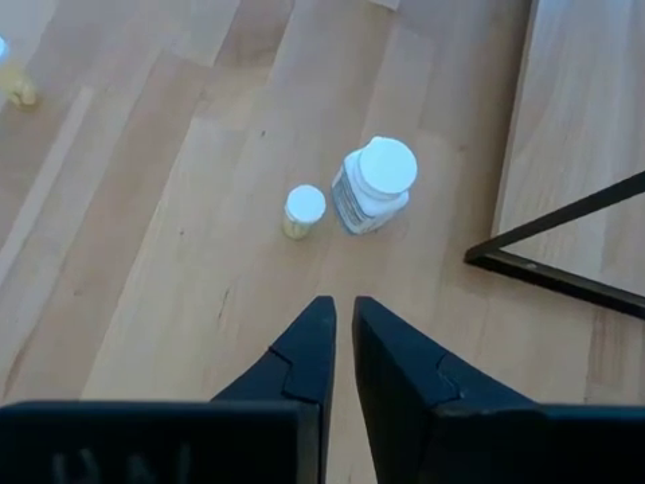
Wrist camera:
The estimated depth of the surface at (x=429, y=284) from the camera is 36.3 cm.
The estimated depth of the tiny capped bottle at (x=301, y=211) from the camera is 29.4 cm.
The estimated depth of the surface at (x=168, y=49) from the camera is 36.9 cm.
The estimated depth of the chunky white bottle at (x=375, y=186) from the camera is 28.5 cm.
